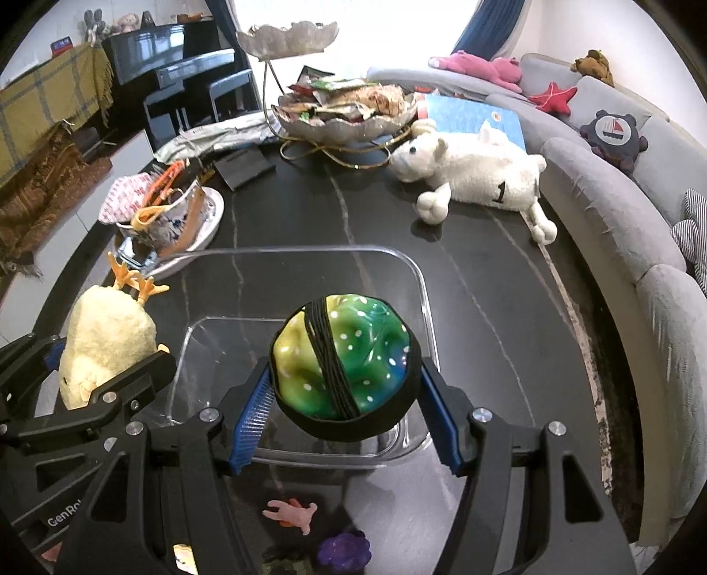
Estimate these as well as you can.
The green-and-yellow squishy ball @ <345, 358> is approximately 56 millimetres in width.
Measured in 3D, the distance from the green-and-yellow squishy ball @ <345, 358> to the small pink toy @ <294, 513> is 167 millimetres.
